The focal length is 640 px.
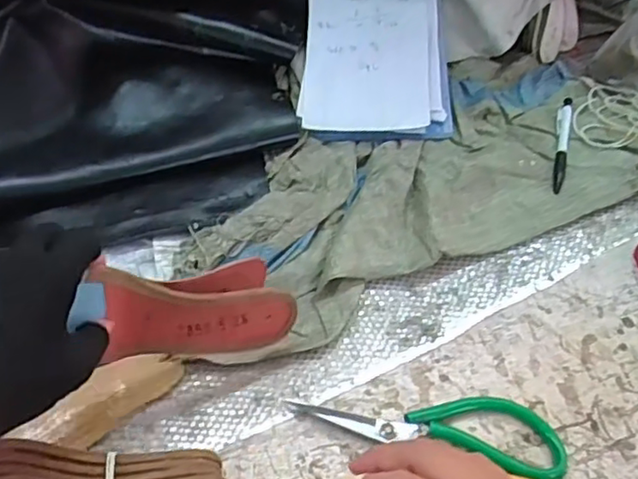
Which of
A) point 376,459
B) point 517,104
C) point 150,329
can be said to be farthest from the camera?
point 517,104

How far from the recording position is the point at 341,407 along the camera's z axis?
487mm

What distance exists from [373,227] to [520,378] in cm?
17.0

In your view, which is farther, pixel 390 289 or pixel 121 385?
pixel 390 289

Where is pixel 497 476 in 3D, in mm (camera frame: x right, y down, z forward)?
(94, 125, 346)

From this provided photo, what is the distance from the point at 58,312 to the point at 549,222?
438 millimetres

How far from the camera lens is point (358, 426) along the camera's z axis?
468 millimetres

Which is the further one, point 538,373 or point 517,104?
point 517,104

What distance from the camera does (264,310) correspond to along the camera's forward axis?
0.477 meters

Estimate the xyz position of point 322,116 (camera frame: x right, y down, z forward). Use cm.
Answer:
(0.4, -12.8, 66.8)

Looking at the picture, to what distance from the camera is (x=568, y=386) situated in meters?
0.503

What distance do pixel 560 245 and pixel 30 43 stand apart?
1.735ft

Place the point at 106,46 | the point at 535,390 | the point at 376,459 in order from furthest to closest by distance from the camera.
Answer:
the point at 106,46
the point at 535,390
the point at 376,459

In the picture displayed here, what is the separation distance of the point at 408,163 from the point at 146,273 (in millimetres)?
261

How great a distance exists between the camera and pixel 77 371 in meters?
0.366

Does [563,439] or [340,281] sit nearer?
[563,439]

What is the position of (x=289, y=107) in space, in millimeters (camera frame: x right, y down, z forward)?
(-30, -133, 646)

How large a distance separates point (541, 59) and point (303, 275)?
1.390ft

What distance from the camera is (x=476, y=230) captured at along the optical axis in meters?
0.599

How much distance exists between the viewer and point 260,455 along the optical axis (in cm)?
46.1

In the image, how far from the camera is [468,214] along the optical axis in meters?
0.612

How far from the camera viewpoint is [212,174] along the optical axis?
0.612m

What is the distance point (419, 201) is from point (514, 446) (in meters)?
0.230
